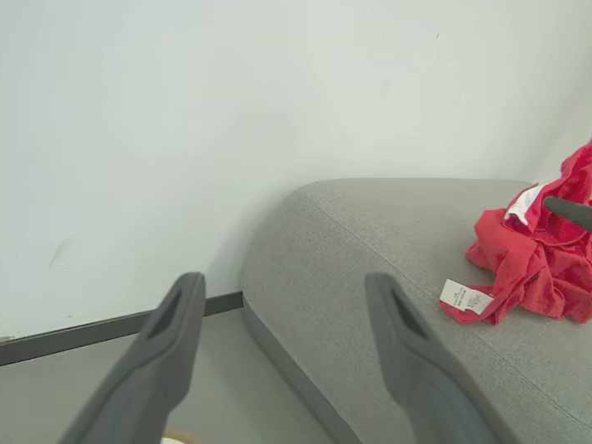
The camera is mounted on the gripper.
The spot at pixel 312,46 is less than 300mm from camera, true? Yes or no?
No
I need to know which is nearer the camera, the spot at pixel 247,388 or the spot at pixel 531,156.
It looks like the spot at pixel 247,388 is nearer.
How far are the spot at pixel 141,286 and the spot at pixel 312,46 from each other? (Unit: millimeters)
Close to 438mm.
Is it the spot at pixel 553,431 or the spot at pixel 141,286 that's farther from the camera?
Looks like the spot at pixel 141,286.
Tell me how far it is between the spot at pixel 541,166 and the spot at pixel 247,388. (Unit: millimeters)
approx 1209mm
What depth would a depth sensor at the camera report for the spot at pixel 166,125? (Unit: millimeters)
Somewhere near 496mm.
